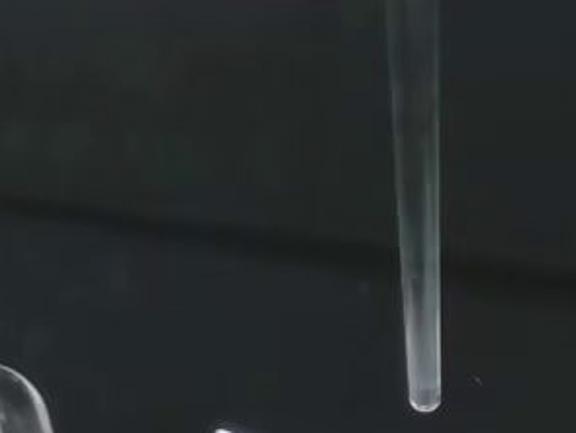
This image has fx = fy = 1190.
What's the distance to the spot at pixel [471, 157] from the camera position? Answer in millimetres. 653 mm
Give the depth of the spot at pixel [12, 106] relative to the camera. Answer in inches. 26.5 in
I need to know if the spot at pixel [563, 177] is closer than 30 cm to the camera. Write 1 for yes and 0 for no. 0
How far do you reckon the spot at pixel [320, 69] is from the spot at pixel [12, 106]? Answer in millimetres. 181 mm
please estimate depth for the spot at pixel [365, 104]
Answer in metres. 0.684 m
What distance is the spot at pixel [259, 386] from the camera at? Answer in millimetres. 534 mm
